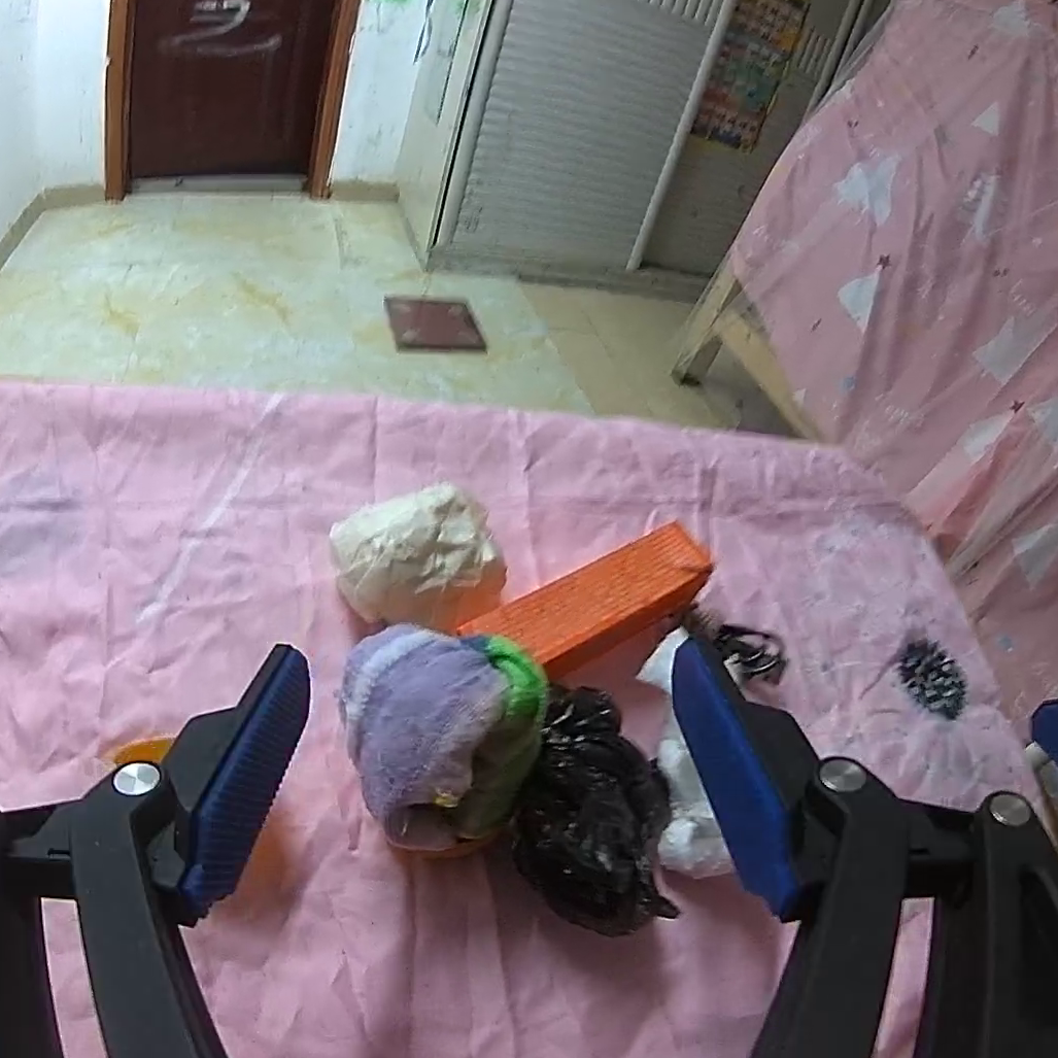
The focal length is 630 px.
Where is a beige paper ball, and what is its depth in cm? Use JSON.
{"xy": [416, 549], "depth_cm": 18.9}
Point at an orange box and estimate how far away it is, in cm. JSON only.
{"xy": [596, 601], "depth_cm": 19.4}
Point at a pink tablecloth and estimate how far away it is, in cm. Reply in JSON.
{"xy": [71, 575], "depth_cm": 18.0}
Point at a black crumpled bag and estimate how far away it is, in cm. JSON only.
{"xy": [591, 812], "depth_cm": 13.2}
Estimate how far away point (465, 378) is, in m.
1.553
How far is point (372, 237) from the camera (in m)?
2.005
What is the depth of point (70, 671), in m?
0.158
